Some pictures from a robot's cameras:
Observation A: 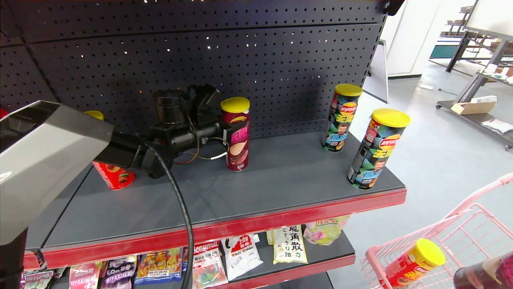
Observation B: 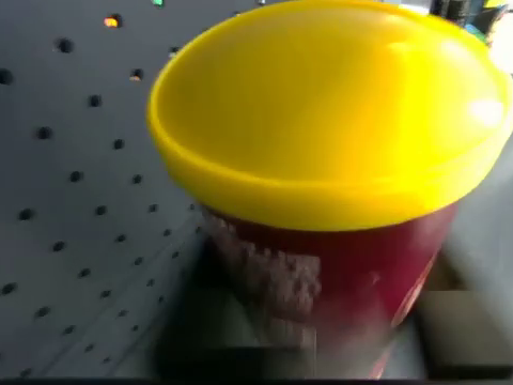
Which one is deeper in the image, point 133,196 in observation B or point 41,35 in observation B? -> Point 133,196 in observation B lies farther out.
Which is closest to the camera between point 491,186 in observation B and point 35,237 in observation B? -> Point 35,237 in observation B is in front.
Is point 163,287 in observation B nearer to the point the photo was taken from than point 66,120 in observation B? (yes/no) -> no
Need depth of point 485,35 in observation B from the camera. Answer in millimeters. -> It's about 296 mm away.
